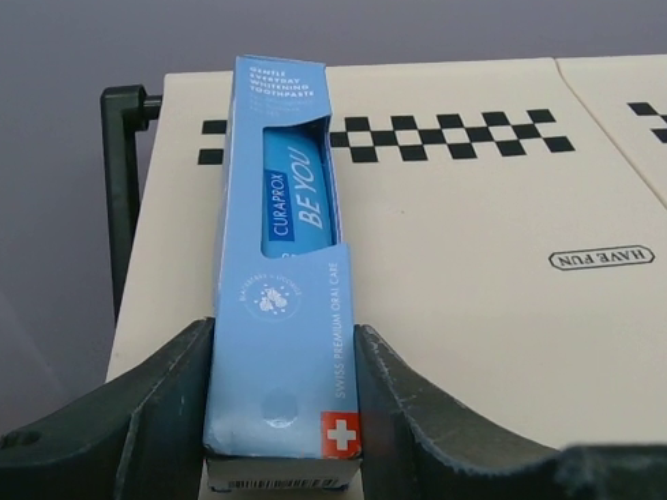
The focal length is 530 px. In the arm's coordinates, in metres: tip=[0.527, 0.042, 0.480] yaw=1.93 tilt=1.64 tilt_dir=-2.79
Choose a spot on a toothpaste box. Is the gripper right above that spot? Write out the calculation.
Toothpaste box: pixel (281, 425)
Going straight down, the gripper lands at: (283, 333)
Offset right in the picture ≈ 0.001 m
Offset up in the picture ≈ -0.029 m
Picture right, in the arm's axes = (cos(yaw), sin(yaw)) = (cos(1.93), sin(1.93)) = (-0.352, 0.936)
Picture up, in the arm's axes = (-sin(yaw), cos(yaw)) = (-0.936, -0.352)
Move = offset right × picture right + offset up × picture up = 0.001 × (-0.352, 0.936) + (-0.029) × (-0.936, -0.352) = (0.027, 0.011) m
Target = tip + move = (0.527, 0.042) + (0.027, 0.011) = (0.554, 0.053) m
Distance to move = √(0.027² + 0.011²) = 0.029 m
Lined up (within 0.02 m)? 0.029 ≥ 0.02, so no
